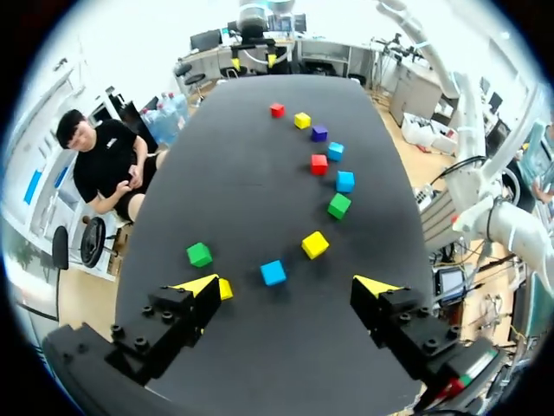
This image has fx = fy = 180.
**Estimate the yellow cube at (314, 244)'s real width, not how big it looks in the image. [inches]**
I'd say 1.4 in.

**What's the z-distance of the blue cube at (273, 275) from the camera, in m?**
It's about 0.262 m away.

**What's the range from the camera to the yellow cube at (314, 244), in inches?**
Approximately 11.1 in.

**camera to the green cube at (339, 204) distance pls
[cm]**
Roughly 31.5 cm from the viewpoint.

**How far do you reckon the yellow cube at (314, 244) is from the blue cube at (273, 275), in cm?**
That's roughly 7.9 cm.

